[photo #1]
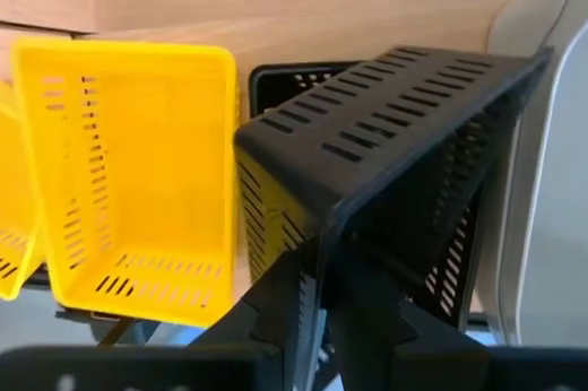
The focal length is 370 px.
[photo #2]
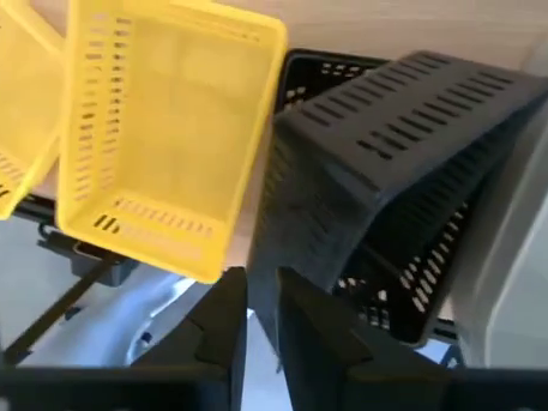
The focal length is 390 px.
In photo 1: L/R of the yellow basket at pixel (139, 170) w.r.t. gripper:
left
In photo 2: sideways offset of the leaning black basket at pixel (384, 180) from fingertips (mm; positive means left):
-33
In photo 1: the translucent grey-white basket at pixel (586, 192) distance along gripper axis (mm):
113
